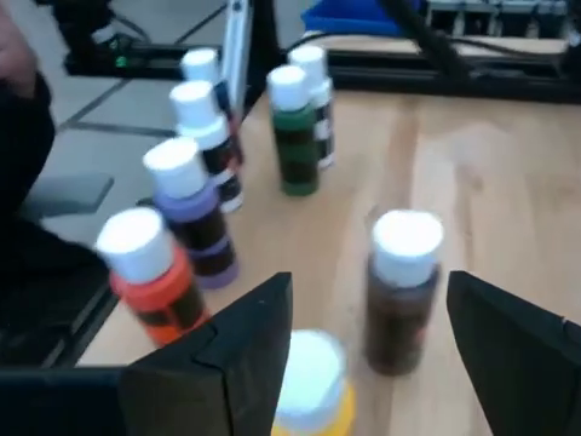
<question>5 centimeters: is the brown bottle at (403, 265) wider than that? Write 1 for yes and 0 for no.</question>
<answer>0</answer>
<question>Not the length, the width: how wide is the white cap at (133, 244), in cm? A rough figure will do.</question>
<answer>3 centimeters</answer>
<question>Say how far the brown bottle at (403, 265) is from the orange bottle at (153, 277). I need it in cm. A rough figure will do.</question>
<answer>11 centimeters</answer>
